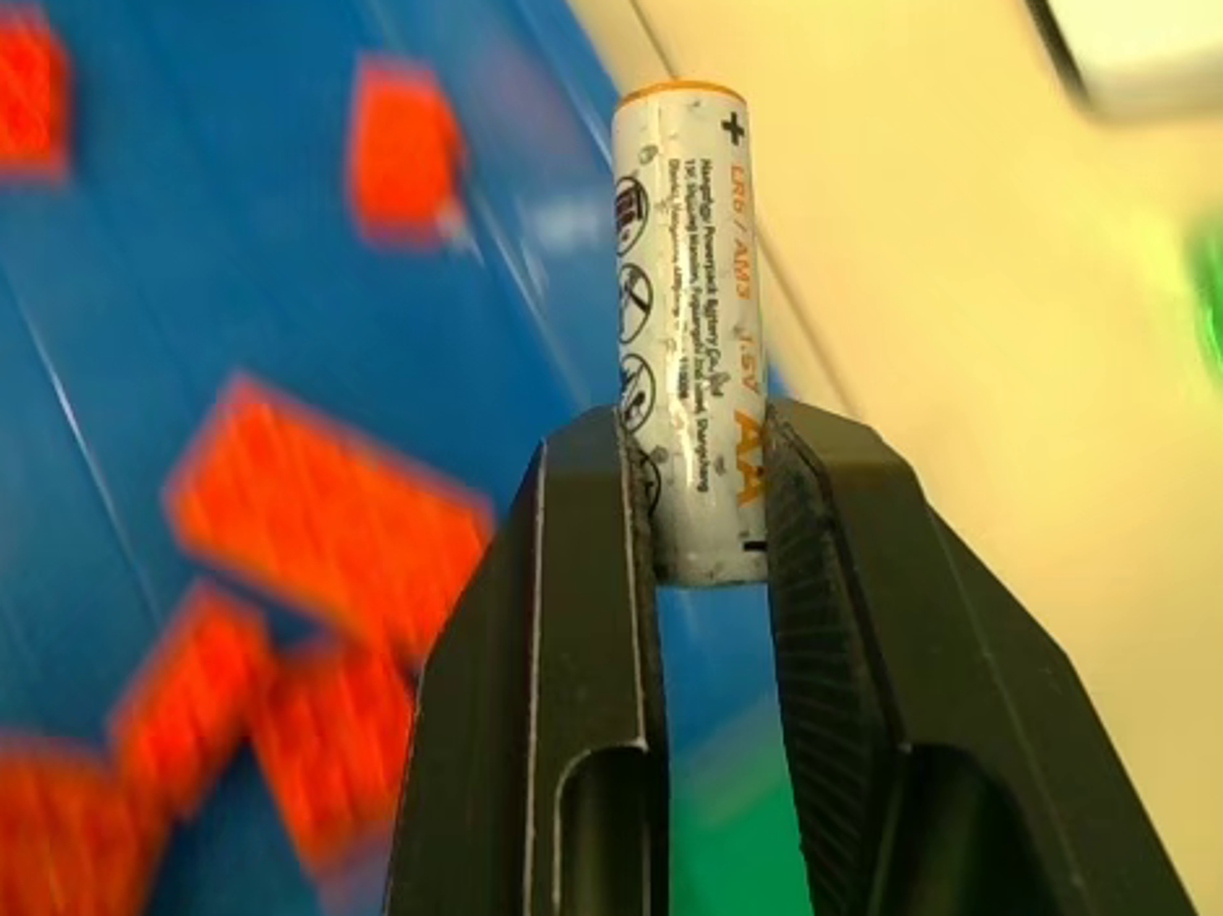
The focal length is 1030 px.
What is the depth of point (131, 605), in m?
0.201
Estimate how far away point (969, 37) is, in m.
0.322
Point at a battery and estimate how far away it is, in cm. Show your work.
Location: (690, 321)
Edges: (684, 81), (699, 583)
Apparent span = √((699 - 684)² + (583 - 81)²) = 502 px
True span ≈ 4.9 cm
Depth = focal length × true span / apparent span = 1030 × 4.9 / 502 = 10.1 cm
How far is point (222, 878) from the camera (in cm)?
18.6
